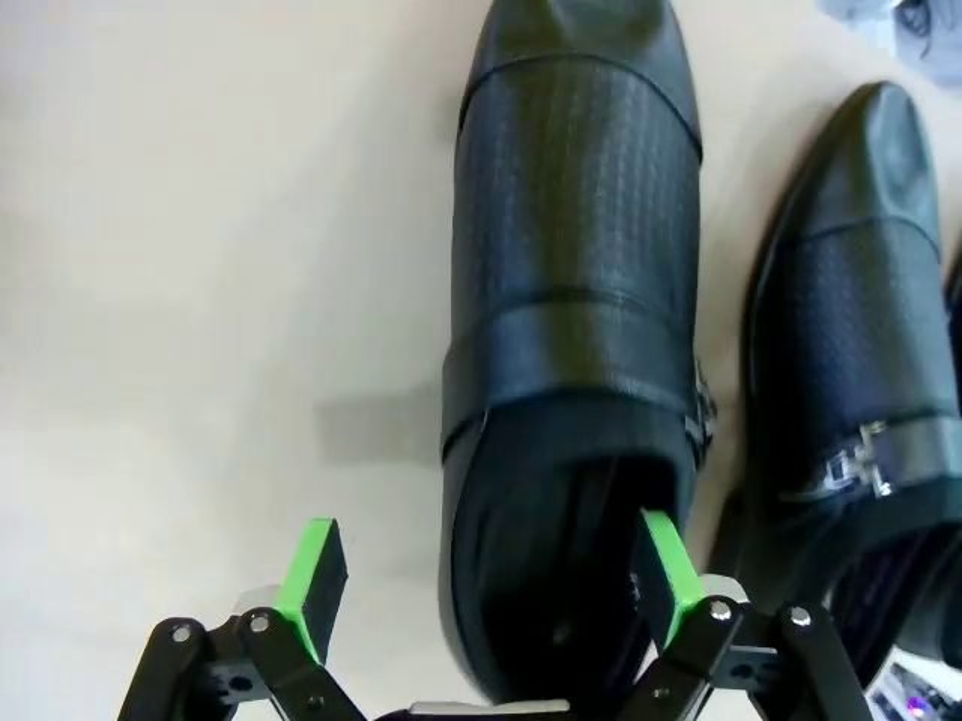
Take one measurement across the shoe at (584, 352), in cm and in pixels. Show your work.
Real span ~ 6.2 cm
Edge pixels: (449, 351), (691, 354)
Apparent span = sqrt((691 - 449)**2 + (354 - 351)**2) = 242 px
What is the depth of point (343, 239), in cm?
19.0
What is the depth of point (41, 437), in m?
0.20
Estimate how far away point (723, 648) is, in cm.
8.7
